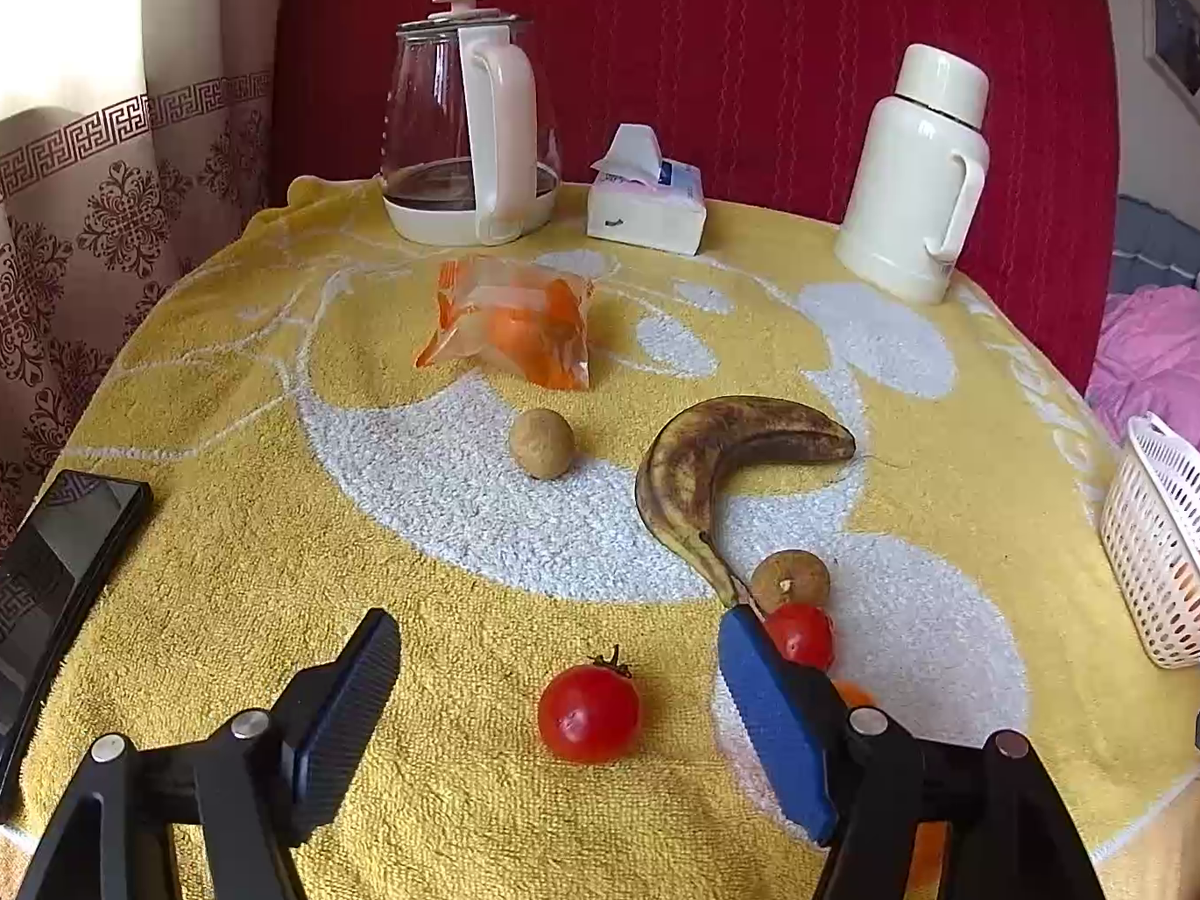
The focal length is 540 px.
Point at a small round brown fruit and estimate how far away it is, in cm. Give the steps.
Location: (542, 437)
Endpoints: (541, 408), (541, 478)
Size in the image = 478 - 408 = 70 px
Real size ≈ 2.8 cm
Depth = focal length × real size / size in the image = 540 × 2.8 / 70 = 21.6 cm
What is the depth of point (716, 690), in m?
0.159
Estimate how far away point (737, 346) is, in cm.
30.1
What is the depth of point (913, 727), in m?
0.144
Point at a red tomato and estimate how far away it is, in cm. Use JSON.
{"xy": [590, 711], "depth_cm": 13.1}
